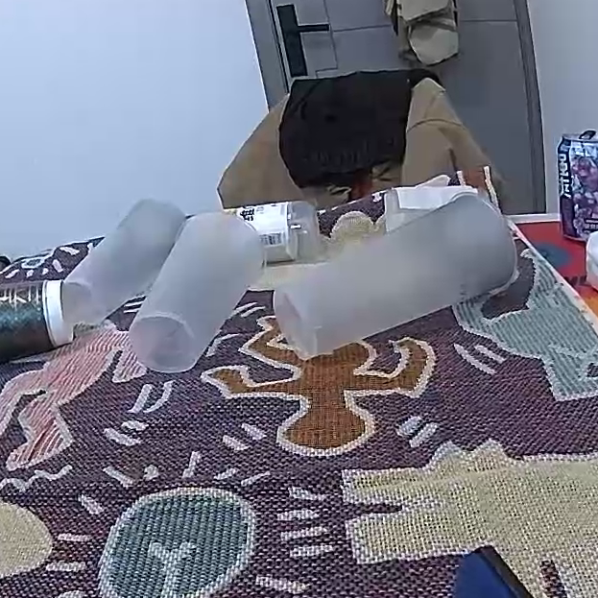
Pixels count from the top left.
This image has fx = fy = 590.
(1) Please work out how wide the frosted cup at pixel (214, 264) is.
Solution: Best guess: 6.7 centimetres.
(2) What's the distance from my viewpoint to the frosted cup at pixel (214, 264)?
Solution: Close to 48.2 centimetres.
